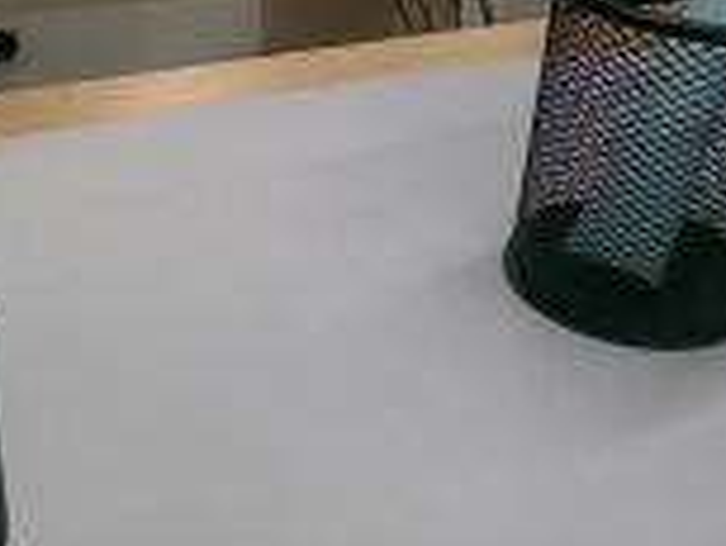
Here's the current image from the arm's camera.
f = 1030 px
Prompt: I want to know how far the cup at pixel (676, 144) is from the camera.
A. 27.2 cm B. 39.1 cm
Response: A.

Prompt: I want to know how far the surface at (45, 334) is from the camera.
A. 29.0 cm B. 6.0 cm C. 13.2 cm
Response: A.

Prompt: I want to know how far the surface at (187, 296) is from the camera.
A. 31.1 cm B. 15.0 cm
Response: A.

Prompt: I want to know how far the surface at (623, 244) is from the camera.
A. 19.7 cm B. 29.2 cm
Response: B.

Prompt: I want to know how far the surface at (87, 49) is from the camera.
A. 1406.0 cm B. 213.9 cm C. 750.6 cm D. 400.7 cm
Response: B.

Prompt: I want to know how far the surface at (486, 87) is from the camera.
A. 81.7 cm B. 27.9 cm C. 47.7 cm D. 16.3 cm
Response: C.

